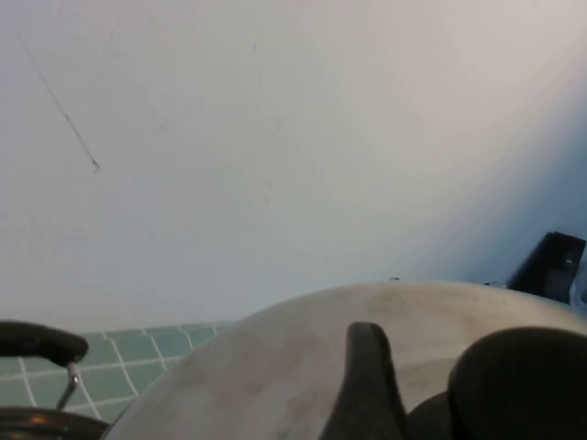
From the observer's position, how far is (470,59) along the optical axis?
62.7cm

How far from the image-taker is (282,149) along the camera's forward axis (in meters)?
0.55

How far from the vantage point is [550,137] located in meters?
0.87

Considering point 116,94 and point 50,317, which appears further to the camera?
point 50,317

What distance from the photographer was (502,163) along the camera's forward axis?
32.86 inches

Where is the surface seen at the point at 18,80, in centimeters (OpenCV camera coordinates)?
(-17.6, -9.6, 36.3)

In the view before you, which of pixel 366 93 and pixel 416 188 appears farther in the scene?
pixel 416 188

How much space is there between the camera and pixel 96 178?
448 millimetres

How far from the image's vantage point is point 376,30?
517 millimetres

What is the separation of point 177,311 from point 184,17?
336 mm

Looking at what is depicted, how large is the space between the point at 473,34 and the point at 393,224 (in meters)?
0.27

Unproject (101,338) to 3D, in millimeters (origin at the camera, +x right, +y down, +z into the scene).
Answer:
(-194, 114, 573)

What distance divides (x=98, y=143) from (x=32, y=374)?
0.21 metres

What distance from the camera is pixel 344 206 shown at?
674mm

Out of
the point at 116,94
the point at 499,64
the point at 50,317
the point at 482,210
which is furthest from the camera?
the point at 482,210

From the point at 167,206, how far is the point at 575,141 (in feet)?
2.40

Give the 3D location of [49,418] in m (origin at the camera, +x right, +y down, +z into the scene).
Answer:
(-0.133, 0.106, 0.310)

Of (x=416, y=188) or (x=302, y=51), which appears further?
(x=416, y=188)

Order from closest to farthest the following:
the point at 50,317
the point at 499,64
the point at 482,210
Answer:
the point at 50,317, the point at 499,64, the point at 482,210

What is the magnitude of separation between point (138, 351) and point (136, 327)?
28 mm

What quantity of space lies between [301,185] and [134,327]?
237mm

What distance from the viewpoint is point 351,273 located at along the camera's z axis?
31.30 inches

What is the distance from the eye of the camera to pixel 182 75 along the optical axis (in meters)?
0.43
